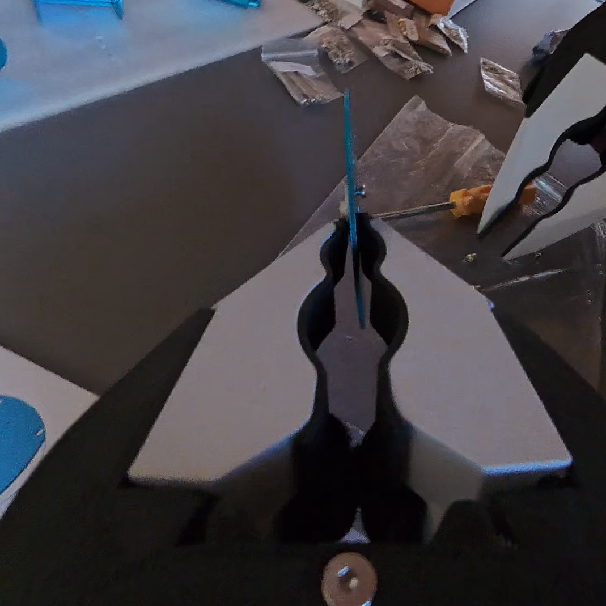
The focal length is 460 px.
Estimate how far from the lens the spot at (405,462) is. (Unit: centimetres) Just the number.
7.3

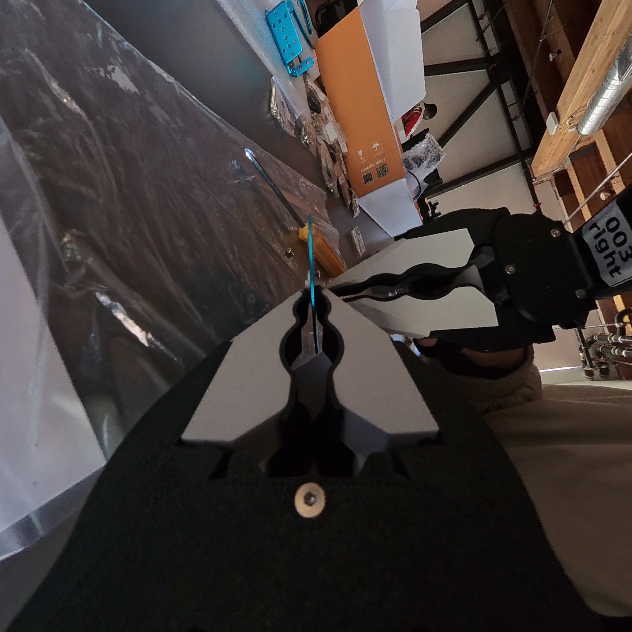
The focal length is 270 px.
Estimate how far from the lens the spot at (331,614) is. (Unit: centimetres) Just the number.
3.8

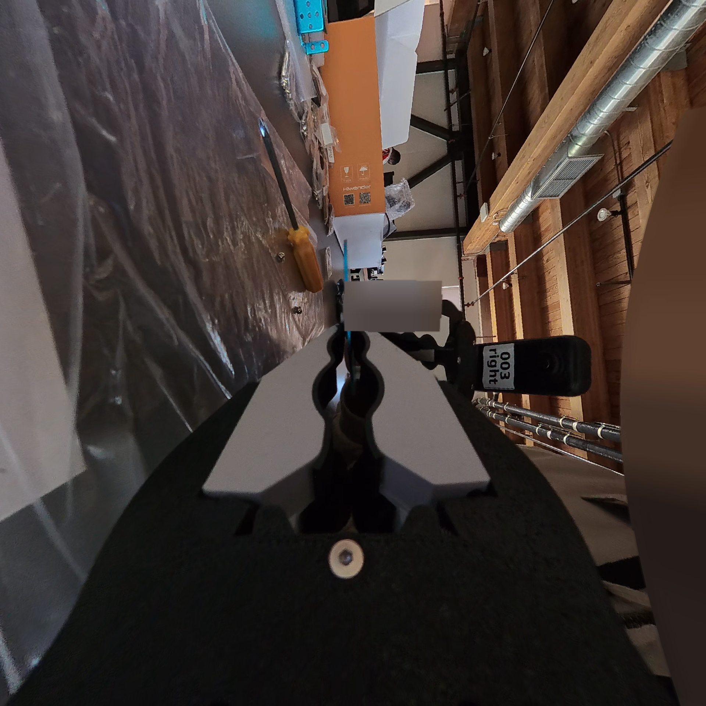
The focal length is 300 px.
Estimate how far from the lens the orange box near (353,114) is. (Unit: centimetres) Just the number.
44.2

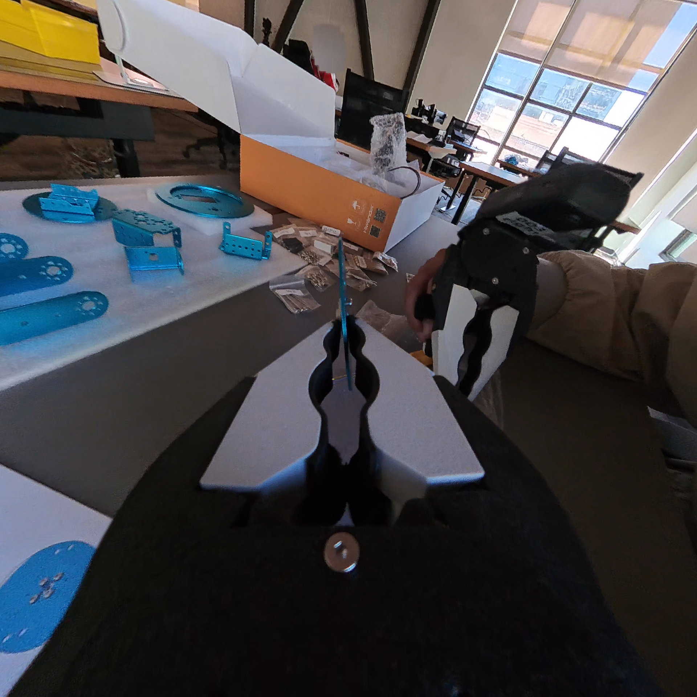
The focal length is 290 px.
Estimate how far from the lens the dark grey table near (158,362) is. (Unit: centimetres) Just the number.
21.9

